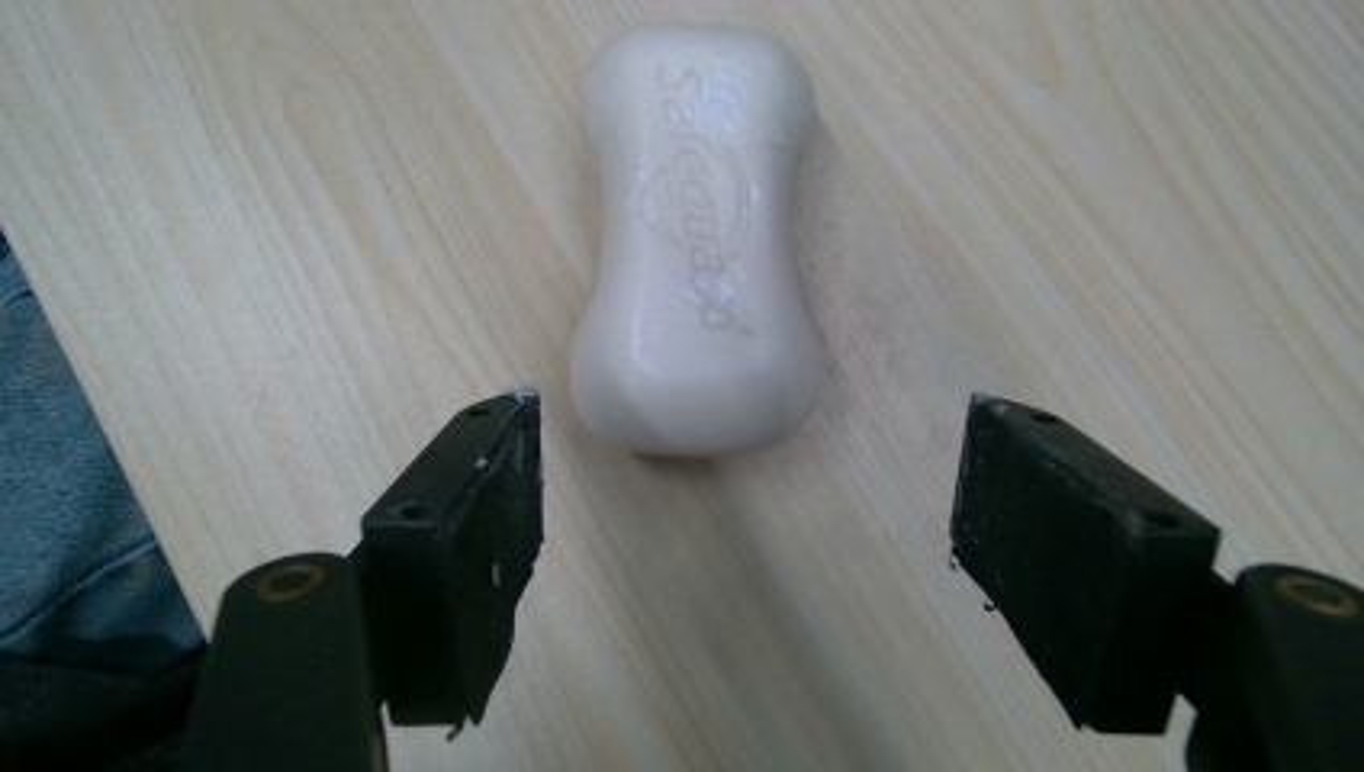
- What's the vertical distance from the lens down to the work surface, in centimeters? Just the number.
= 16.1
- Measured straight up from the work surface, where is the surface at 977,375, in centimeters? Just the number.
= 0.0
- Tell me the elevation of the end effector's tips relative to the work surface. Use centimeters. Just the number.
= 4.9
